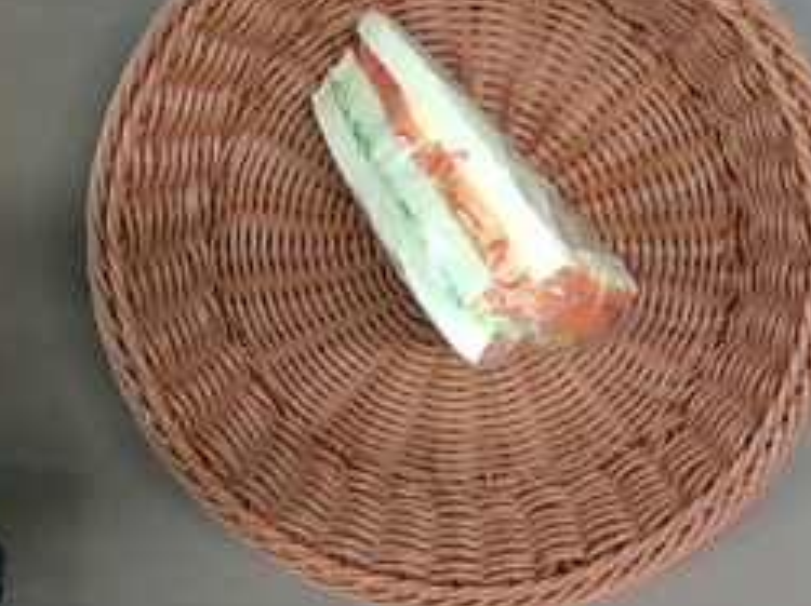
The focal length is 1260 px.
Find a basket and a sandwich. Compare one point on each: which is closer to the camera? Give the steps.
Basket: pixel (202, 400), depth: about 52.0 cm
Sandwich: pixel (468, 199), depth: about 42.4 cm
Depths: 42.4 < 52.0
Closer to the camera: sandwich
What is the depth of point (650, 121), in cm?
50.5
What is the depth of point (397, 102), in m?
0.46
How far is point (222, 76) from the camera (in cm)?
49.8
